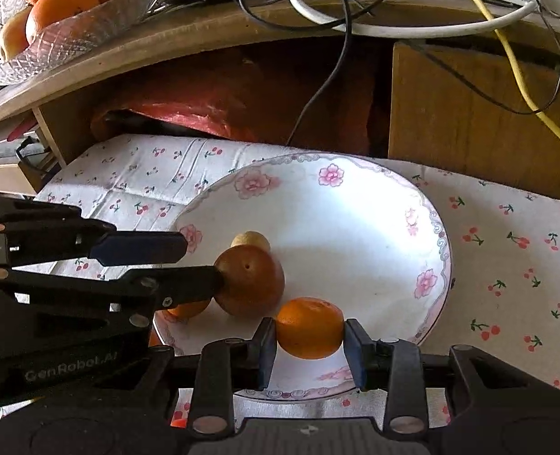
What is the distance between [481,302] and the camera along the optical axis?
179 mm

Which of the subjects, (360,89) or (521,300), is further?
(360,89)

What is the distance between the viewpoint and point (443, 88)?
210 mm

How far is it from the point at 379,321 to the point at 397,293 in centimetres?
2.1

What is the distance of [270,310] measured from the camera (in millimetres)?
196

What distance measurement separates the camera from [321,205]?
0.824ft

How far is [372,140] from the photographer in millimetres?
373

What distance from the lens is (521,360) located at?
14.6 centimetres

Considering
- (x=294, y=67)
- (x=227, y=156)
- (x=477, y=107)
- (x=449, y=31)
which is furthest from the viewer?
(x=294, y=67)

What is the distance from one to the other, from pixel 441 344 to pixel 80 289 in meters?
0.182

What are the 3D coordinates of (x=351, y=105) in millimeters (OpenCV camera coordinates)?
(83, -147, 378)

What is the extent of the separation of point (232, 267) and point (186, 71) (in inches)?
11.72

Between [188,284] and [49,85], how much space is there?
0.282 meters

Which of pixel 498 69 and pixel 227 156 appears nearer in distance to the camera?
pixel 498 69

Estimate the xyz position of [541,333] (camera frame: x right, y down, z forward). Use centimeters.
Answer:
(15.8, 6.3, 15.2)

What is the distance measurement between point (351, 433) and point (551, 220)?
0.249 metres

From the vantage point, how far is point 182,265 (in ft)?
0.733

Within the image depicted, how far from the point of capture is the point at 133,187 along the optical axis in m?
0.326

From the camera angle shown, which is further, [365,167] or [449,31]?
[365,167]

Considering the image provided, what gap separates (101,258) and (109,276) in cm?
10.9

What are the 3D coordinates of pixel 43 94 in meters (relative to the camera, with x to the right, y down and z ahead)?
(-0.252, -0.142, 0.270)

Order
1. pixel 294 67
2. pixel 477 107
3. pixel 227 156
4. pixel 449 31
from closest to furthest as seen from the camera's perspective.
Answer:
pixel 449 31 → pixel 477 107 → pixel 227 156 → pixel 294 67

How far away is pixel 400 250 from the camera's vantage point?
20.5cm
